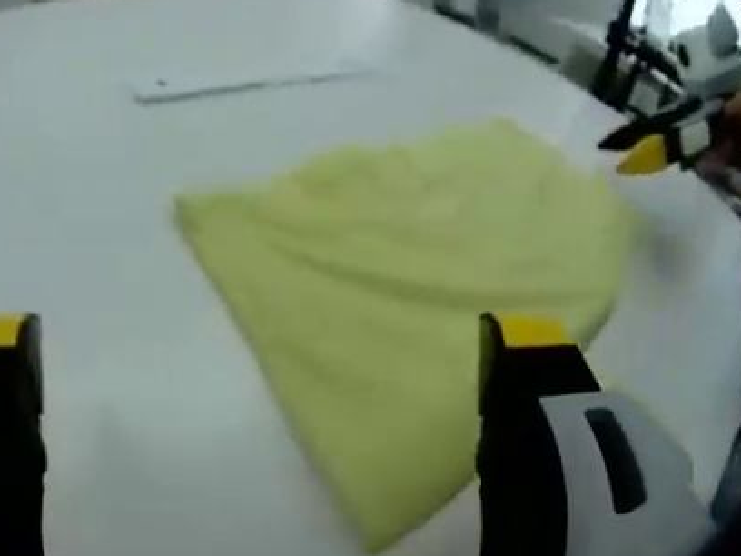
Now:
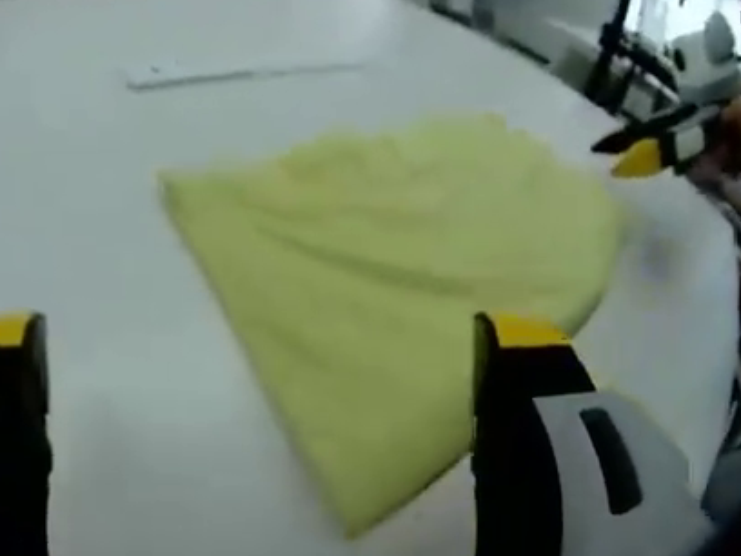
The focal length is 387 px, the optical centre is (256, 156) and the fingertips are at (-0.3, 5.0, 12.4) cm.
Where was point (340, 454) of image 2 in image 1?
[354, 466]
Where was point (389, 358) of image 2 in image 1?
[401, 372]
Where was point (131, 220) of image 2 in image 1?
[142, 239]
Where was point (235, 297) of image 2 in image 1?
[248, 314]
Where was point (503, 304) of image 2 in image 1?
[511, 308]
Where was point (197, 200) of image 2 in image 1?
[208, 217]
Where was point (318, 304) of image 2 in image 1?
[332, 320]
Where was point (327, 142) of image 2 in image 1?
[340, 155]
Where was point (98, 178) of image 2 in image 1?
[108, 196]
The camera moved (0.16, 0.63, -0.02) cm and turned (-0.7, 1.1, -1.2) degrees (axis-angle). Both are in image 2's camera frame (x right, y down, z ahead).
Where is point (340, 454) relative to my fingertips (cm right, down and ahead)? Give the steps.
Same point in image 1: (354, 466)
Lens distortion: too large to triangulate
Depth by eye ≈ 11.6 cm
Right of the camera ≈ 3.3 cm
Down from the camera ≈ 11.7 cm
From the fingertips = (right, down, depth) - fingertips = (3.3, 11.7, 11.6) - (-0.3, 5.0, 12.4) = (3.6, 6.7, -0.8) cm
Would closing now pinch that exact spot? no
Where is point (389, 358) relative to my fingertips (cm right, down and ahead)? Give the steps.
Same point in image 1: (401, 372)
Lens distortion: too large to triangulate
Depth by eye ≈ 15.0 cm
Right of the camera ≈ 6.0 cm
Down from the camera ≈ 9.1 cm
From the fingertips = (right, down, depth) - fingertips = (6.0, 9.1, 15.0) - (-0.3, 5.0, 12.4) = (6.3, 4.1, 2.6) cm
Would closing now pinch that exact spot? no
